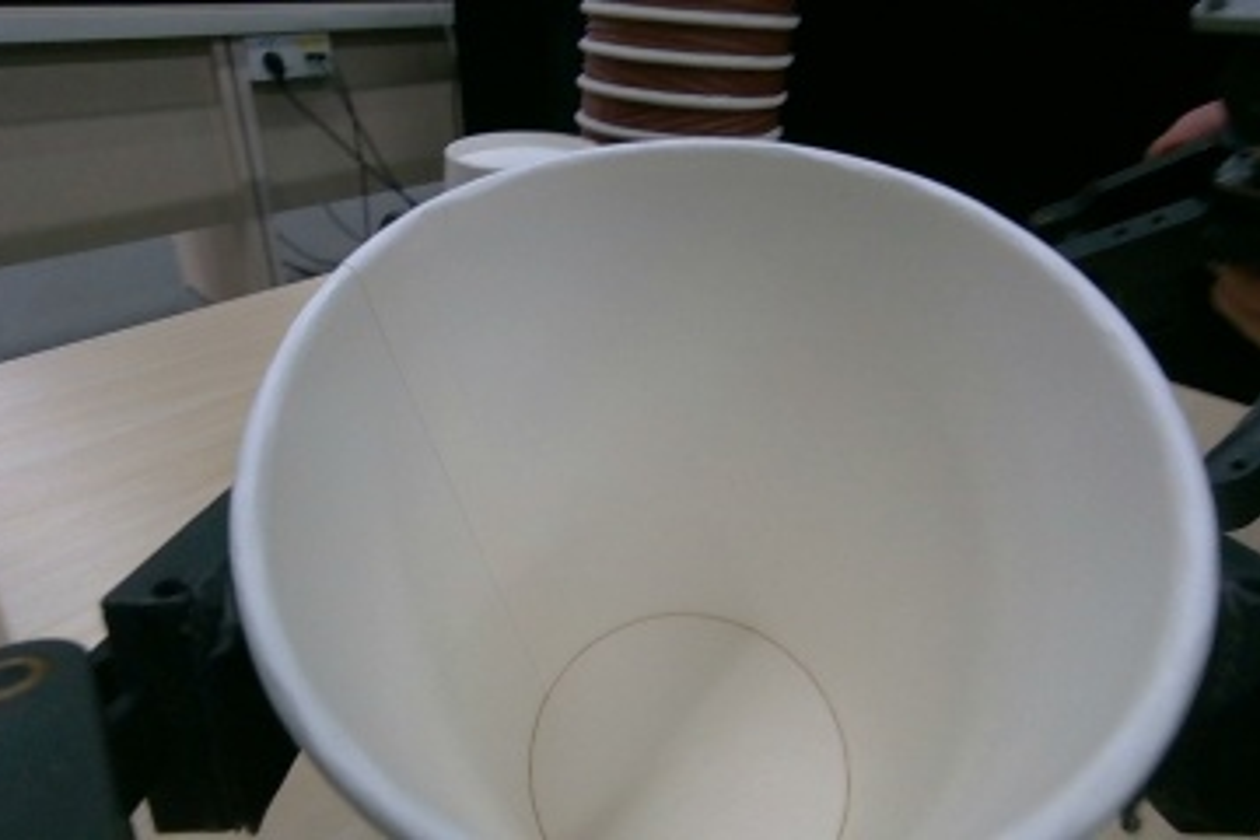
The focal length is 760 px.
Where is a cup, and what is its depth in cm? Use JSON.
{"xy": [719, 474], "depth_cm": 12.3}
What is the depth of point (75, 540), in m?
0.296
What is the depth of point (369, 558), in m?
0.082
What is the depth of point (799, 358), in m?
0.102
